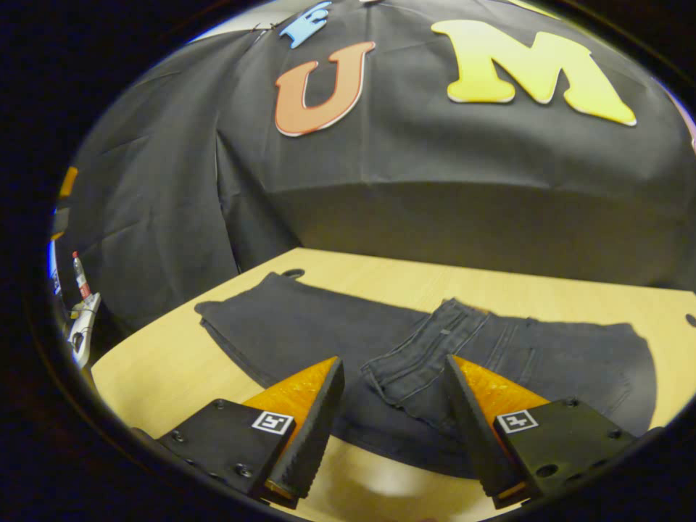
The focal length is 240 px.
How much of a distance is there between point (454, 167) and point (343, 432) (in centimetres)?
42.8

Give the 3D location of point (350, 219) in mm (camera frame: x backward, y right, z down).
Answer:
(-514, 4, -106)

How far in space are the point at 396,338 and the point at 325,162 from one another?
428 mm

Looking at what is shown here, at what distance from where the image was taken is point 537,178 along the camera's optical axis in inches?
9.89

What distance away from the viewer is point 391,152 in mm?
384

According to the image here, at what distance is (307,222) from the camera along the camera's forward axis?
1.946ft

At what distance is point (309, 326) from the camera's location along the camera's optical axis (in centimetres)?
29.2

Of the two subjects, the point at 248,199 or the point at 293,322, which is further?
the point at 248,199

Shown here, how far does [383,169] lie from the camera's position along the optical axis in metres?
0.407

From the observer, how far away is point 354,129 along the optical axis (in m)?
0.405

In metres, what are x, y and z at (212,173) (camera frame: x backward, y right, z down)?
(-0.615, -0.457, -0.316)

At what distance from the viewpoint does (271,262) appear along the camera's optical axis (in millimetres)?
608

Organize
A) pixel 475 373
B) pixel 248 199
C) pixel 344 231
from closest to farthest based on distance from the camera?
pixel 475 373
pixel 344 231
pixel 248 199

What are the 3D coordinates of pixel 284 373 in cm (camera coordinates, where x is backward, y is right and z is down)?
(-21.4, -7.3, 13.3)

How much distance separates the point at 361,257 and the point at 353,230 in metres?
0.076

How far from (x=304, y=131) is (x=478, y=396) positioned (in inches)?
23.64

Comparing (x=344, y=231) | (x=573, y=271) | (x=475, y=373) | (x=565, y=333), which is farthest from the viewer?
(x=344, y=231)

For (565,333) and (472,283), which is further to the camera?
(472,283)

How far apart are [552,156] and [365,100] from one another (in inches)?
14.53

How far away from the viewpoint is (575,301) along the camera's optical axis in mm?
243

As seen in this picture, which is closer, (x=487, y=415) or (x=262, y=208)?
(x=487, y=415)

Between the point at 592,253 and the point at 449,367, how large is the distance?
0.401 m

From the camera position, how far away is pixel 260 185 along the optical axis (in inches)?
23.44
